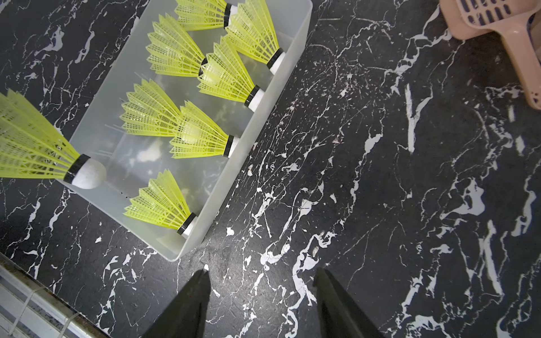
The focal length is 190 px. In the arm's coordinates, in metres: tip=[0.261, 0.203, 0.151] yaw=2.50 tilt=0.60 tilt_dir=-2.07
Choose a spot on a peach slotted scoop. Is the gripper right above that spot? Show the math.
Peach slotted scoop: pixel (472, 17)
Where the gripper would land: (274, 231)
Offset right in the image ≈ 0.242 m
Offset up in the image ≈ 0.246 m
Image right, in the arm's axes = (cos(yaw), sin(yaw)) = (cos(2.50), sin(2.50)) = (-0.801, 0.598)
Image up, in the arm's axes = (-sin(yaw), cos(yaw)) = (-0.598, -0.801)
Move = offset right × image right + offset up × image up = 0.242 × (-0.801, 0.598) + 0.246 × (-0.598, -0.801) = (-0.341, -0.052) m
Target = tip + move = (0.261, 0.203) + (-0.341, -0.052) = (-0.080, 0.151) m
Length of the move = √((-0.341)² + (-0.052)²) = 0.345 m
Lined up (within 0.02 m)? 0.345 ≥ 0.02, so no
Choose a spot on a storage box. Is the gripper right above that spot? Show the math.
Storage box: pixel (134, 156)
Where the gripper would land: (274, 231)
Offset right in the image ≈ -0.192 m
Offset up in the image ≈ 0.089 m
Image right, in the arm's axes = (cos(yaw), sin(yaw)) = (cos(2.50), sin(2.50)) = (-0.801, 0.598)
Image up, in the arm's axes = (-sin(yaw), cos(yaw)) = (-0.598, -0.801)
Move = offset right × image right + offset up × image up = -0.192 × (-0.801, 0.598) + 0.089 × (-0.598, -0.801) = (0.101, -0.186) m
Target = tip + move = (0.261, 0.203) + (0.101, -0.186) = (0.362, 0.017) m
Length of the move = √(0.101² + (-0.186)²) = 0.212 m
Lined up (within 0.02 m)? 0.212 ≥ 0.02, so no
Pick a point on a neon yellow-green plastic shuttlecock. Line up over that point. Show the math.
Neon yellow-green plastic shuttlecock: pixel (175, 58)
Where the gripper would land: (274, 231)
Offset right in the image ≈ -0.113 m
Offset up in the image ≈ 0.186 m
Image right, in the arm's axes = (cos(yaw), sin(yaw)) = (cos(2.50), sin(2.50)) = (-0.801, 0.598)
Image up, in the arm's axes = (-sin(yaw), cos(yaw)) = (-0.598, -0.801)
Move = offset right × image right + offset up × image up = -0.113 × (-0.801, 0.598) + 0.186 × (-0.598, -0.801) = (-0.021, -0.217) m
Target = tip + move = (0.261, 0.203) + (-0.021, -0.217) = (0.240, -0.014) m
Length of the move = √((-0.021)² + (-0.217)²) = 0.218 m
Lined up before the move (within 0.02 m)? 0.218 ≥ 0.02, so no
